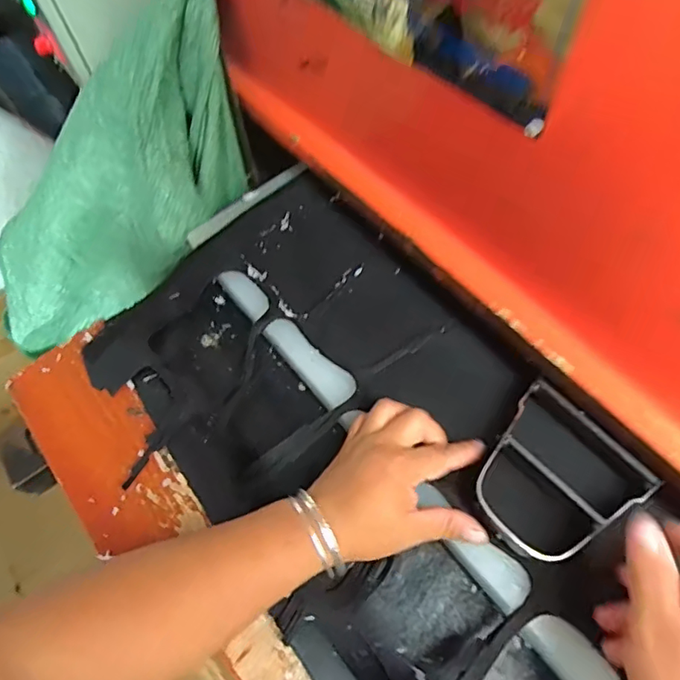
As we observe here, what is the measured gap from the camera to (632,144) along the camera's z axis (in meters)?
0.287

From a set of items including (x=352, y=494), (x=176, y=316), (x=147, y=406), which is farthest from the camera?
(x=176, y=316)

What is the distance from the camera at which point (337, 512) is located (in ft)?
1.237

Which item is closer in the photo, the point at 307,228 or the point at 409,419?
the point at 409,419

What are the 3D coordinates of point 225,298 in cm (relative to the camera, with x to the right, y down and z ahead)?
(-12.5, -4.6, 56.8)

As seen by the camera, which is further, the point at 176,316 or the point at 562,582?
the point at 176,316

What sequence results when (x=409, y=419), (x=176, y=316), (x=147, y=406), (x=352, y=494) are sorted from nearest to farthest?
(x=352, y=494) → (x=409, y=419) → (x=147, y=406) → (x=176, y=316)

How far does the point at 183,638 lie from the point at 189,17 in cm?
50.3

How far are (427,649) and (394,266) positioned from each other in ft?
1.056

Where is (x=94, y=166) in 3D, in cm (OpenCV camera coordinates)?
(-29.2, -20.6, 60.5)

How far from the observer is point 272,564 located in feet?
1.175

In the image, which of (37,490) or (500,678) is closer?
(500,678)

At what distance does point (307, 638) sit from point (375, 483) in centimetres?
12.8

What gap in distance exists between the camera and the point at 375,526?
1.258ft

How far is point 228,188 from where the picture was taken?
61.0cm

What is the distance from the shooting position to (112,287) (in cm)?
77.5

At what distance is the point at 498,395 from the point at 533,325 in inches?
2.97

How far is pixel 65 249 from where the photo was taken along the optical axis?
2.277 feet

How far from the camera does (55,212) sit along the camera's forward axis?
64.6cm

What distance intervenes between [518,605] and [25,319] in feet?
2.380

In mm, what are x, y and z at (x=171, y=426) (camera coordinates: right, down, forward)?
(-152, 77, 476)

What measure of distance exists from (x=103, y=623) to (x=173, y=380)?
0.735 ft

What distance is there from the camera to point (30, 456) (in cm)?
50.4
